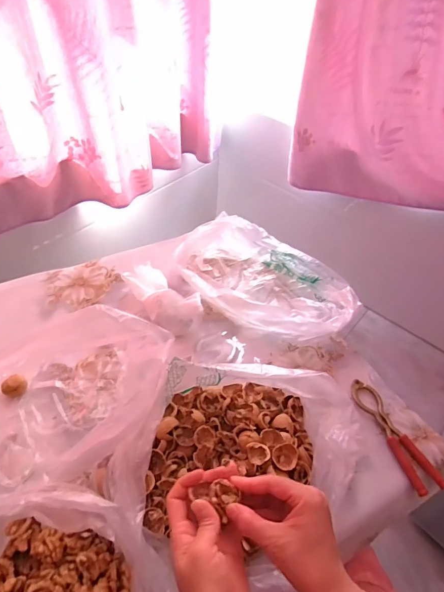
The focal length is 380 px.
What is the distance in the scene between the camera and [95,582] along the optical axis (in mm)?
378

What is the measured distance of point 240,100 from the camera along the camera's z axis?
143.9cm

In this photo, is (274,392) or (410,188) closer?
(274,392)

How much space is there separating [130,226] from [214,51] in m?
0.721

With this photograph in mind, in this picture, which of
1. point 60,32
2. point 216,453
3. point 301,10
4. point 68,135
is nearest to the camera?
point 216,453

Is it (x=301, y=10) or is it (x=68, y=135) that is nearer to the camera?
(x=68, y=135)

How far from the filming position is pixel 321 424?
47.6cm

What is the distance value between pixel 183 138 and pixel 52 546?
4.093 feet

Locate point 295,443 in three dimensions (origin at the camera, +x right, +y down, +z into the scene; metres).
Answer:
(0.096, 0.193, 0.488)

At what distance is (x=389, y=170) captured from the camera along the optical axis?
1.099 meters

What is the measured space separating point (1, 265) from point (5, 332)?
37.08 inches

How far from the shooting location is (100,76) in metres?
0.881

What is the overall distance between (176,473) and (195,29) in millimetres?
1152

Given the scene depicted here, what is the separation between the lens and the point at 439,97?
0.981m

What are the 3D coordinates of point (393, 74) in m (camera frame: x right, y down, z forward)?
(0.435, -0.560, 0.976)

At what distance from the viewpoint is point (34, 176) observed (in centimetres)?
98.5

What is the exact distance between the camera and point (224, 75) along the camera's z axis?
1.430 metres

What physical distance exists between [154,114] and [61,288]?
0.711m

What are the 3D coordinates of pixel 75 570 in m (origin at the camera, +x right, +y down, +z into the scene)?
(-0.151, 0.284, 0.383)

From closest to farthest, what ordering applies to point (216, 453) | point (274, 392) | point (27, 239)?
point (216, 453) < point (274, 392) < point (27, 239)

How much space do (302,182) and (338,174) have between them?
117 millimetres

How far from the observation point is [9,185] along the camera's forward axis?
96.0 centimetres

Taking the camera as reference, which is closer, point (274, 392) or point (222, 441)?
point (222, 441)
